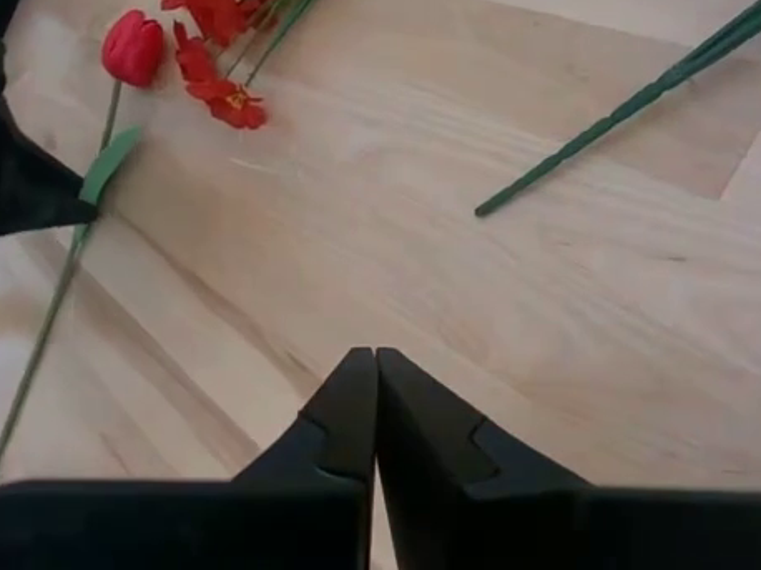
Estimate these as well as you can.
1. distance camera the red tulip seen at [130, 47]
0.336 metres.
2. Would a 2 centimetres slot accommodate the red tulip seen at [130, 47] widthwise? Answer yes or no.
No.
